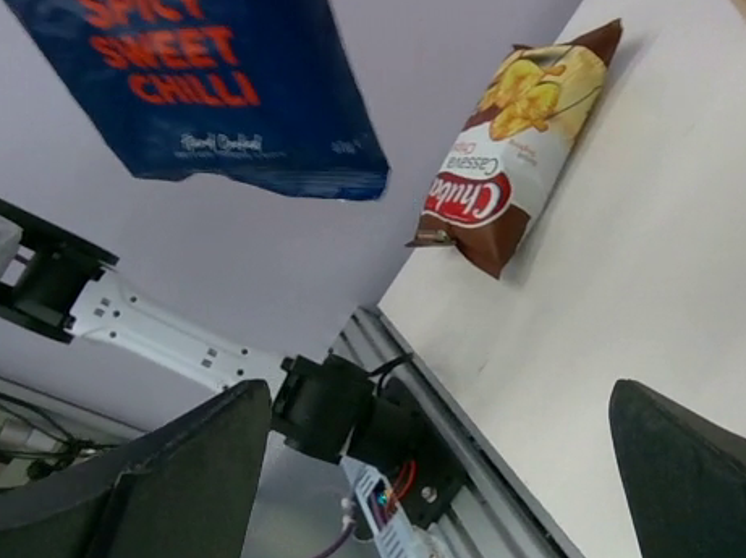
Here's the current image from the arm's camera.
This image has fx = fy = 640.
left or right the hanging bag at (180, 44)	left
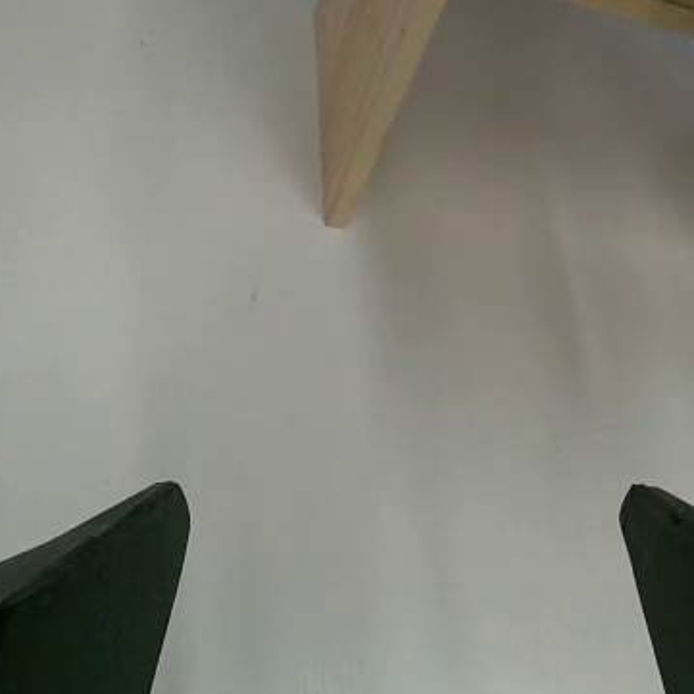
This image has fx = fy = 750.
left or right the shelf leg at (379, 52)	left
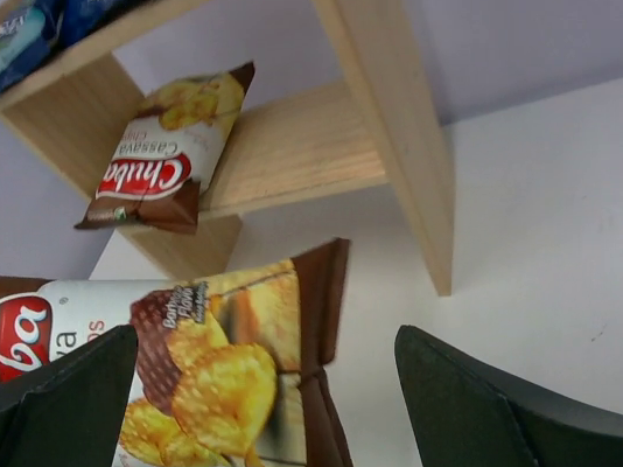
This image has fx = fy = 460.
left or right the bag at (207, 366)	left
